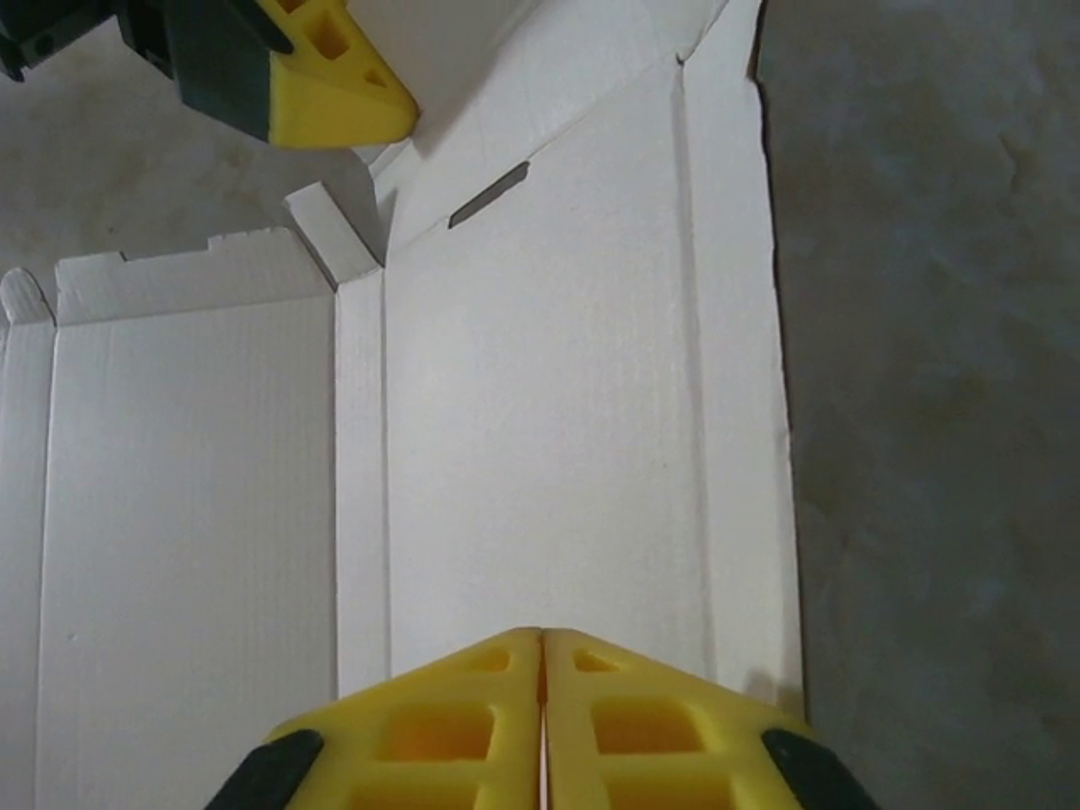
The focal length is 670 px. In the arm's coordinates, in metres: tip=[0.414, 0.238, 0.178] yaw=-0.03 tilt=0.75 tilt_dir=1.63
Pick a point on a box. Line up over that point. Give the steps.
Box: at (301, 468)
Spot straight below the gripper: (576, 634)
Offset right in the image: about -0.113 m
Offset up in the image: about 0.067 m
Image right, in the arm's axes = (cos(yaw), sin(yaw)) = (cos(-0.03), sin(-0.03)) = (1.000, -0.030)
Image up, in the arm's axes = (-sin(yaw), cos(yaw)) = (0.030, 1.000)
Move = offset right * image right + offset up * image up = -0.113 * (1.000, -0.030) + 0.067 * (0.030, 1.000) = (-0.111, 0.070) m
Goal = tip + move = (0.414, 0.238) + (-0.111, 0.070) = (0.303, 0.308) m
Length of the move = sqrt((-0.111)^2 + 0.070^2) = 0.131 m
Lined up before the move (within 0.02 m)? 0.131 >= 0.02, so no
